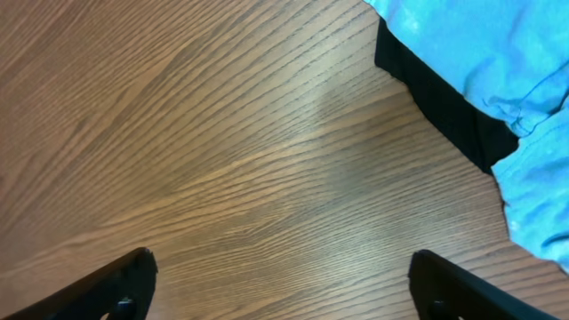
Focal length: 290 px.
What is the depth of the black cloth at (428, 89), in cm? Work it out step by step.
Actual span: about 13.1 cm
Opposite edges: (377, 43), (505, 157)
Apparent span = sqrt((505 - 377)^2 + (157 - 43)^2) = 171 px
Depth = focal length * actual span / apparent span = 290 * 13.1 / 171 = 22.2 cm
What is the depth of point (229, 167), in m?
0.299
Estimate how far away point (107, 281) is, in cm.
7.0
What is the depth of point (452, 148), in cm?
23.9
